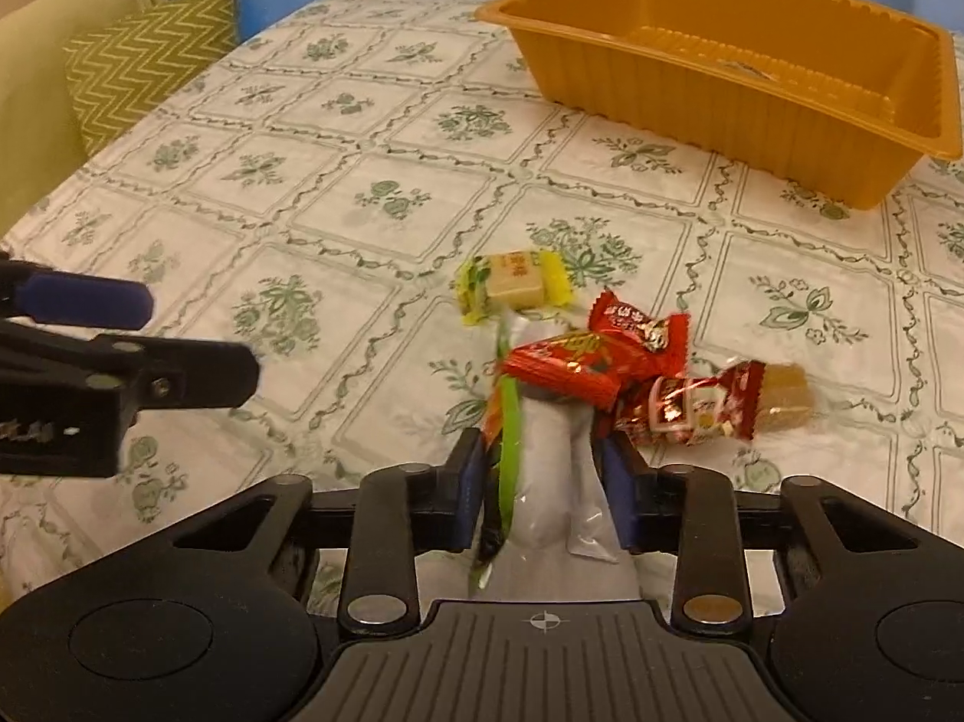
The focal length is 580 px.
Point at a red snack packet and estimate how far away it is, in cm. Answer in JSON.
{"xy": [662, 342], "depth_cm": 18.1}
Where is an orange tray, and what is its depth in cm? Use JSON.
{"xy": [624, 51], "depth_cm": 27.4}
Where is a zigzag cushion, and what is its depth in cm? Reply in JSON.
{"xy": [122, 69], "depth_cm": 75.2}
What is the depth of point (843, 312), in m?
0.219
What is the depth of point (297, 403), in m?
0.194
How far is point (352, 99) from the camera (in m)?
0.368
